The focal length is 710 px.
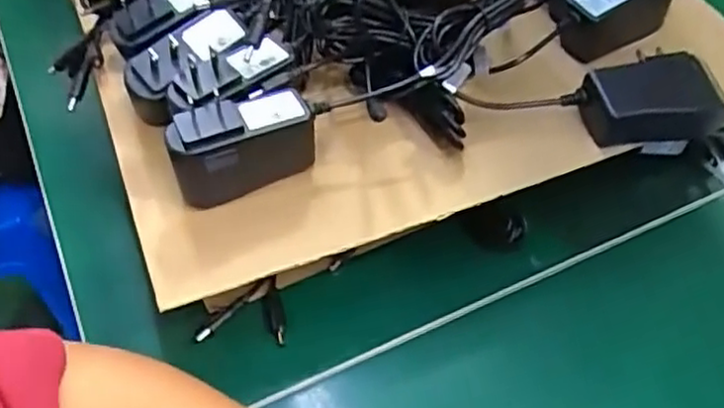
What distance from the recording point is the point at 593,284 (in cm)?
42.8

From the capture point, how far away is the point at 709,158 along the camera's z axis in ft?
1.51

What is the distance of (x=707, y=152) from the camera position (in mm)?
461

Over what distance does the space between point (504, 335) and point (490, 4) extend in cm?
18.5

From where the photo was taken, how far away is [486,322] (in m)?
0.41

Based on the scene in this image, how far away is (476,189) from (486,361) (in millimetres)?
100

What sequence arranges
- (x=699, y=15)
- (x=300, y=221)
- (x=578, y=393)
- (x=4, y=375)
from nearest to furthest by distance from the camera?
(x=4, y=375), (x=300, y=221), (x=578, y=393), (x=699, y=15)

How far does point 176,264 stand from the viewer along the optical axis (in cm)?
35.1

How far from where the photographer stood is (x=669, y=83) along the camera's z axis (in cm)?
38.3

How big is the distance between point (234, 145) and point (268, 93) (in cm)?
4.0

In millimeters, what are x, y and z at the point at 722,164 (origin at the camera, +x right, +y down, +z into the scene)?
(232, -25, 458)

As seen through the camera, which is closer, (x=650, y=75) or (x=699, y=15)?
(x=650, y=75)

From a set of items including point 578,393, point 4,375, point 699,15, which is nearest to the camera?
point 4,375

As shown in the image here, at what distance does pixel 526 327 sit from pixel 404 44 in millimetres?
176

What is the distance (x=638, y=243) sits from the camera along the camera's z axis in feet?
1.44

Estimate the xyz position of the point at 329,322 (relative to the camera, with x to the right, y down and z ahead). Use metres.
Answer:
(-0.018, 0.066, 0.401)

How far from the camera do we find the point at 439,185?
0.38 meters

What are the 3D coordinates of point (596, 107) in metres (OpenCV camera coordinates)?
(0.128, -0.053, 0.389)

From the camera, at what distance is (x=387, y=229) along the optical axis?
0.36 metres

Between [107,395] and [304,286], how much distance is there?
0.467 ft

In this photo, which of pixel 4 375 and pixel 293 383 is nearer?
pixel 4 375

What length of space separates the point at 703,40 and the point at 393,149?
41.7 cm

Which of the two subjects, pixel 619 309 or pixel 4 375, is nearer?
pixel 4 375
